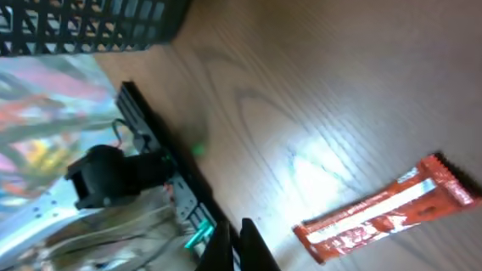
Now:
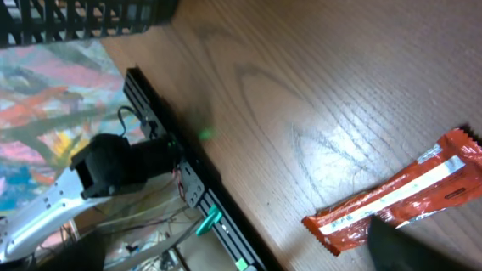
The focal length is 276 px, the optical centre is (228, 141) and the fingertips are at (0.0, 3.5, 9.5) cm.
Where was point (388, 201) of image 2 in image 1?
[370, 214]
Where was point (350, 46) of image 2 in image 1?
[344, 81]
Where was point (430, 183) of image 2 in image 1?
[407, 201]
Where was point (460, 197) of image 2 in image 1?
[430, 214]
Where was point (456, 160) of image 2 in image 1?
[429, 183]
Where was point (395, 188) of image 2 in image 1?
[377, 203]
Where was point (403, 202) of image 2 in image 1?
[383, 216]
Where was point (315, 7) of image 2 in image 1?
[314, 45]
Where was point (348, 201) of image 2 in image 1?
[335, 212]
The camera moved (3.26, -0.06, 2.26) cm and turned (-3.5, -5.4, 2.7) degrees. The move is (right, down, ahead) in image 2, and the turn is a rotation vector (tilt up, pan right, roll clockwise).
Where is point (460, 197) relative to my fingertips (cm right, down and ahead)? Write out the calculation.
Same point in image 1: (430, 214)
Lens distortion: small, but there's too little parallax to triangulate reliably
Estimated depth: about 20.7 cm
Right of the camera: about 17.6 cm
Down from the camera: about 4.2 cm
Offset = (right, down, depth) - fingertips = (17.6, 4.2, 20.7) - (0.0, 3.5, 9.5) = (17.6, 0.7, 11.2) cm
Between the fingers? no
